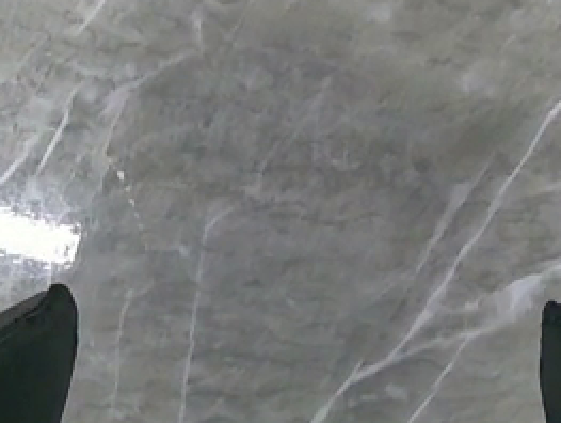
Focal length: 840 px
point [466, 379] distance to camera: 29.6 cm
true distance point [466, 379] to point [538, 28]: 12.4 cm
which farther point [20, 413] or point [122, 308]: Point [122, 308]
